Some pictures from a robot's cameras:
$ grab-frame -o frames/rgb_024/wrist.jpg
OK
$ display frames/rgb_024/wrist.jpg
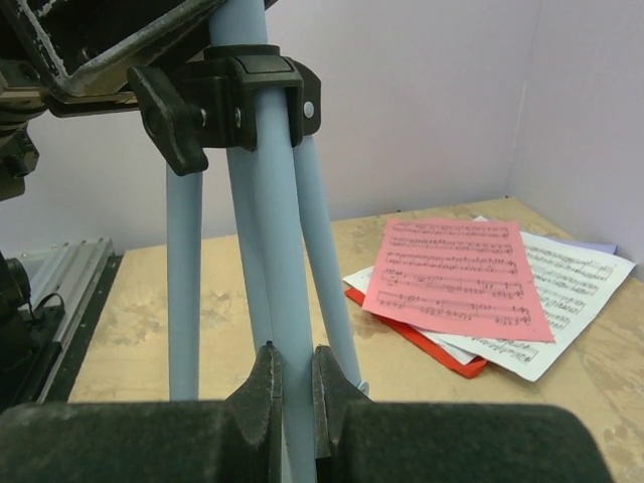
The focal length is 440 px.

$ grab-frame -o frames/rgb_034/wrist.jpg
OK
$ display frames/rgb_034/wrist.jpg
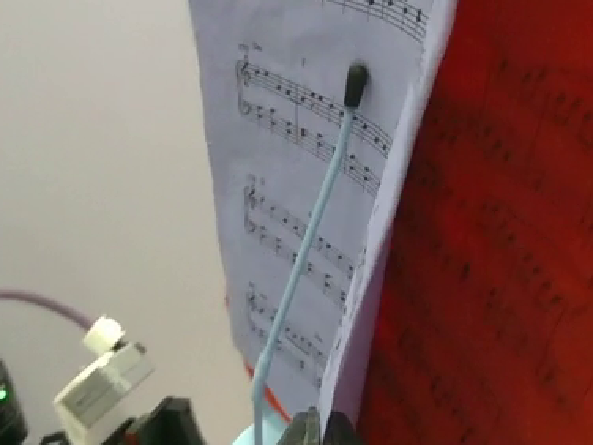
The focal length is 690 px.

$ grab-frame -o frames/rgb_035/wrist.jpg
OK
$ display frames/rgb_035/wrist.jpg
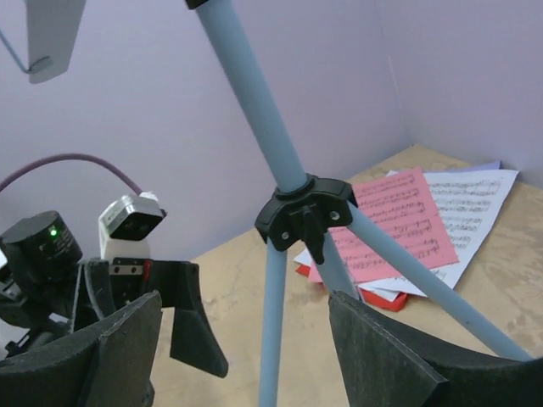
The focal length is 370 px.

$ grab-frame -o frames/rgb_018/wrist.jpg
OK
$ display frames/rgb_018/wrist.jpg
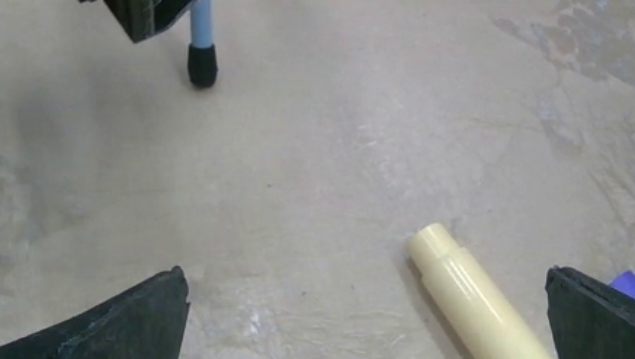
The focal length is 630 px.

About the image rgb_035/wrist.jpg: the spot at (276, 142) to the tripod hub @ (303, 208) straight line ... 4.1 cm
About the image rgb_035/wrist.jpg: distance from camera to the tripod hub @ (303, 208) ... 21.7 cm
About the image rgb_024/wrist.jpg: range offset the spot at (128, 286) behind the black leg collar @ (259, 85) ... 50.8 cm
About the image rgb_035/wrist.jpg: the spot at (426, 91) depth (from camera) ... 72.8 cm
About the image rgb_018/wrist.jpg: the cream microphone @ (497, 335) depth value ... 31.1 cm
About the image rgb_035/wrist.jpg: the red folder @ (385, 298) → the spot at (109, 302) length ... 35.6 cm
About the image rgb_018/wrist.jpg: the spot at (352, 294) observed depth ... 35.2 cm
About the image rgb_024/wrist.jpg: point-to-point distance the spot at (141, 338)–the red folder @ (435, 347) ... 34.8 cm
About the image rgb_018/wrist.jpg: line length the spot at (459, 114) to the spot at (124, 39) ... 23.7 cm
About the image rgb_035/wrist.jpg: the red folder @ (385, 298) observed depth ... 50.1 cm
